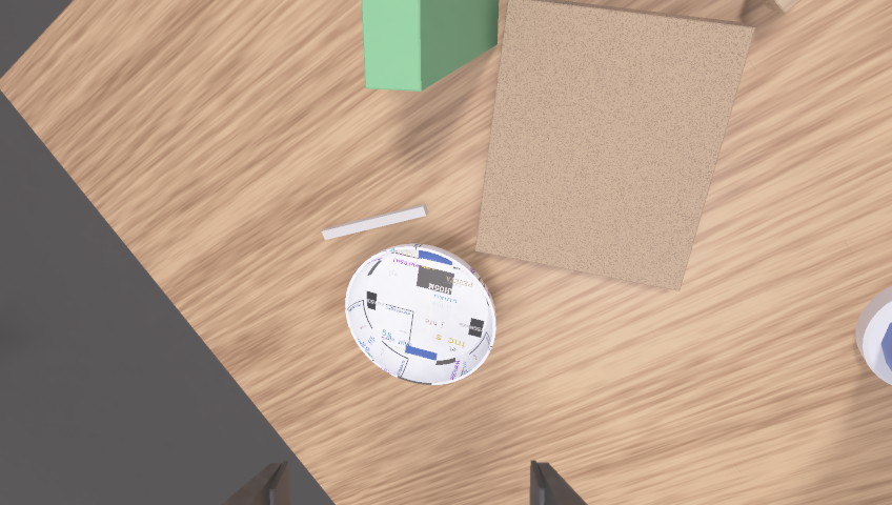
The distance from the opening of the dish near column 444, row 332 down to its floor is 1 inch.
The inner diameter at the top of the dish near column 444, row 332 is 5 inches.
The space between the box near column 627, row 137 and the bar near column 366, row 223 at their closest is 2 inches.
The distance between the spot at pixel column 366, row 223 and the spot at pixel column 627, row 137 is 9 inches.
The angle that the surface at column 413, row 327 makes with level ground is 0°.
